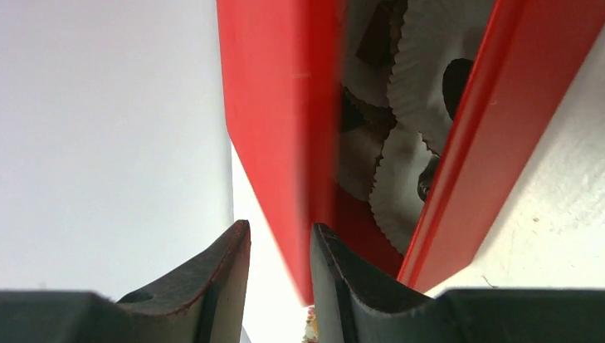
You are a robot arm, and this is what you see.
<question>Tell me how far into the scene pixel [168, 30] sits, measured from the camera.</question>
<answer>41 cm</answer>
<question>Let me know the depth of pixel [599, 86].</question>
<answer>14 cm</answer>
<question>i need the depth for pixel [329, 80]</question>
<answer>14 cm</answer>
<question>Pixel [576, 19] — depth?</question>
<answer>12 cm</answer>
